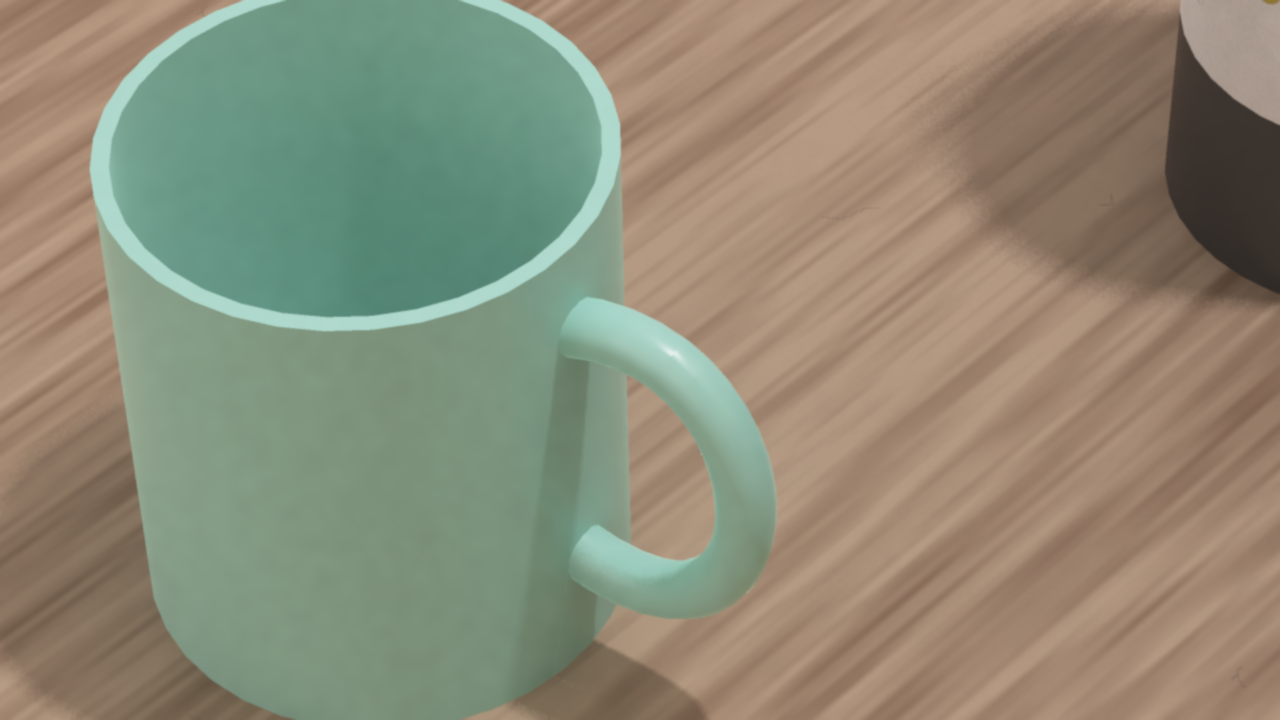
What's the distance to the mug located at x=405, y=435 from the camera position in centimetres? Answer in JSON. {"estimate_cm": 64.1}
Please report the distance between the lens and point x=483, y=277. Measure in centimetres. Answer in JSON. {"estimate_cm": 72.3}
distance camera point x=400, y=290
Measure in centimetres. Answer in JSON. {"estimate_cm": 73.1}
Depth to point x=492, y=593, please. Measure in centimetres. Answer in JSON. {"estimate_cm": 67.3}
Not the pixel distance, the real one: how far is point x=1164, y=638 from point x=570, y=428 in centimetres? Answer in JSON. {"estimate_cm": 11.5}
